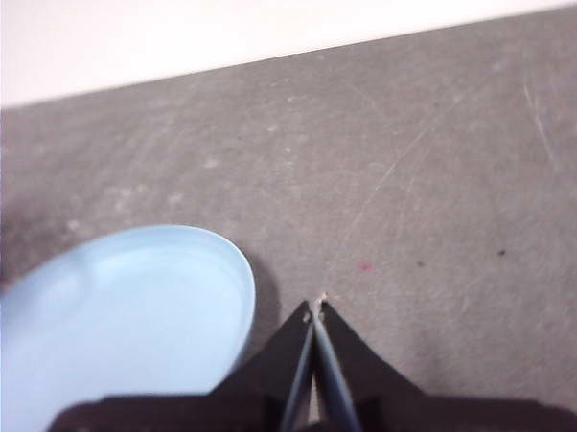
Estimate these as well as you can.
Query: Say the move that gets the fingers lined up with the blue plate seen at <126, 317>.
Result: Left: 0.13m / down: 0.10m.
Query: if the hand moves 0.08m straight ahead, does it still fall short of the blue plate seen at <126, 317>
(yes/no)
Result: Yes.
